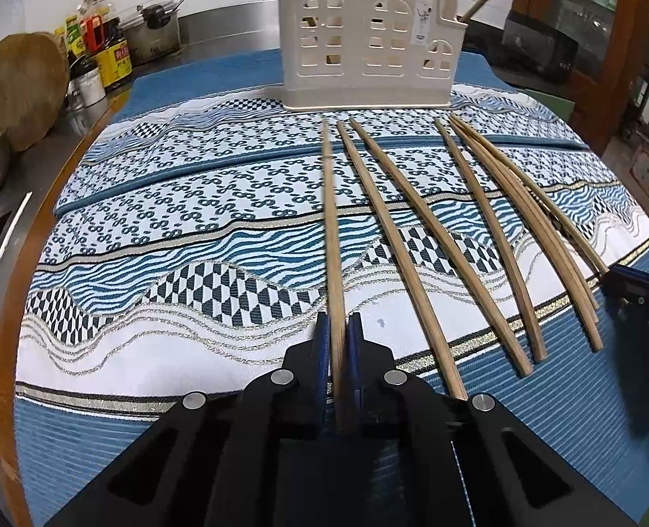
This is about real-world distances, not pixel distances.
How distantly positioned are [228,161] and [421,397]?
0.668 ft

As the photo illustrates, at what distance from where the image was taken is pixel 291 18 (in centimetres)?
17.7

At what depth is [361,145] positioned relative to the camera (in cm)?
21.7

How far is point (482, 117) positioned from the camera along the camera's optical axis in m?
0.258

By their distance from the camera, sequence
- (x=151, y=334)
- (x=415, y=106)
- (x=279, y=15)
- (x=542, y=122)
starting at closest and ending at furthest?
(x=151, y=334) < (x=279, y=15) < (x=415, y=106) < (x=542, y=122)

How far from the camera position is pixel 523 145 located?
24.1 centimetres

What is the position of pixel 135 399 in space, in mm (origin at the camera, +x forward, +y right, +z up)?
(106, -93, -68)

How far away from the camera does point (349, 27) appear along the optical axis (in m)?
0.187

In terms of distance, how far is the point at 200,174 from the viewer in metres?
0.197

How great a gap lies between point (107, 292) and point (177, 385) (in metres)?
0.078

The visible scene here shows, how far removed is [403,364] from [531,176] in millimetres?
222

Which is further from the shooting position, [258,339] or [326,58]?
[326,58]

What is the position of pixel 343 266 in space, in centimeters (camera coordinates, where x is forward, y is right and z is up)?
(15.2, 1.0, -0.2)

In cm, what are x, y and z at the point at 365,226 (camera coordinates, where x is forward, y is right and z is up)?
(16.8, 2.4, 2.2)

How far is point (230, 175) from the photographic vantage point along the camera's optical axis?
0.196m

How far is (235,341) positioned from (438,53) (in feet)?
1.017

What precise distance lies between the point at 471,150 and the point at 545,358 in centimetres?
19.1

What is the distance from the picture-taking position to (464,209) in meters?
0.177

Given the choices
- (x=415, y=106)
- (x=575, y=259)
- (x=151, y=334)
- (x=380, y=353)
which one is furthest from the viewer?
(x=415, y=106)

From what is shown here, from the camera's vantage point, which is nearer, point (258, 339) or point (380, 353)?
point (380, 353)

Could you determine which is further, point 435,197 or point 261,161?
point 261,161

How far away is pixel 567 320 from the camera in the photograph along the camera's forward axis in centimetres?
12.8

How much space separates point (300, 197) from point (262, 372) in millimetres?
111
